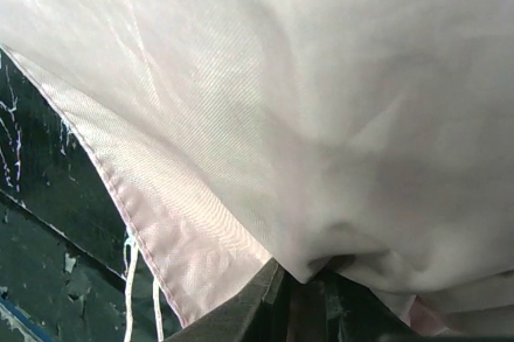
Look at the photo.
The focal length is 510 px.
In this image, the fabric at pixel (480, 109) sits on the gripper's right.
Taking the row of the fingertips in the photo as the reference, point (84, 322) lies below it.
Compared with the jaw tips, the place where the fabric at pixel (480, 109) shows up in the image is higher.
